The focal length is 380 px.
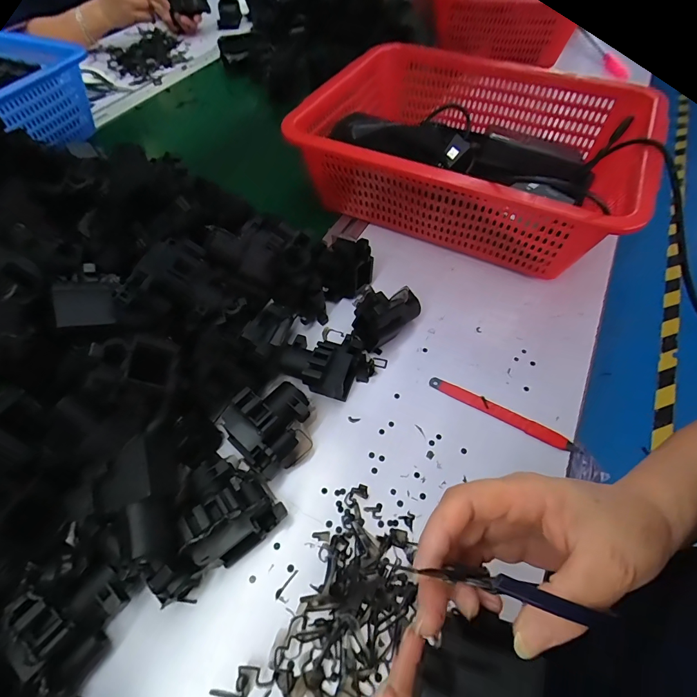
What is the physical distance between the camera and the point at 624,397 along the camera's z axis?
115.1 cm

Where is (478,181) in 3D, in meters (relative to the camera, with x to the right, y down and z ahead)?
(0.123, -0.158, 0.357)

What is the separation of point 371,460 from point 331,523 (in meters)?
0.06

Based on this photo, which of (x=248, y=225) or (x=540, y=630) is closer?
(x=540, y=630)

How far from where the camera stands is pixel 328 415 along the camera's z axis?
0.36m

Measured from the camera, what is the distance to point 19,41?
582mm

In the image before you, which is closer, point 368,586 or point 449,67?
point 368,586

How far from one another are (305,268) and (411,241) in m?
0.17

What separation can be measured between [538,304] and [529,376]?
10.2cm

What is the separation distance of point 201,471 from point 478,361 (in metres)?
0.28

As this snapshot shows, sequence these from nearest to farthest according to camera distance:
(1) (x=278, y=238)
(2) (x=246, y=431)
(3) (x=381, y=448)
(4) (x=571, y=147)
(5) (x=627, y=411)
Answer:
(2) (x=246, y=431) < (3) (x=381, y=448) < (1) (x=278, y=238) < (4) (x=571, y=147) < (5) (x=627, y=411)

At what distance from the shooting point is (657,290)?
4.357 feet

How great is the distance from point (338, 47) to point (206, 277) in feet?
1.85

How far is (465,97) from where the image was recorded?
523mm

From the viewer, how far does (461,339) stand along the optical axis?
40.5 centimetres

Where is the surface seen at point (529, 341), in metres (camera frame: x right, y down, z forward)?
(0.193, -0.008, 0.402)

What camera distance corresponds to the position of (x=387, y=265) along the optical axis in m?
0.46

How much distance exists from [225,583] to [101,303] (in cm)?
23.8

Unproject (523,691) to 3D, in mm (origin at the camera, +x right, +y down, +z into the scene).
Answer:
(70, 137, 151)

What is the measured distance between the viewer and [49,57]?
583 mm

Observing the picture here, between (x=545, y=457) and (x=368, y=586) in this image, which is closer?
(x=368, y=586)

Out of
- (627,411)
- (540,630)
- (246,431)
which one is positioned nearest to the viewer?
(540,630)

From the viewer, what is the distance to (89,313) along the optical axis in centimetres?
29.0
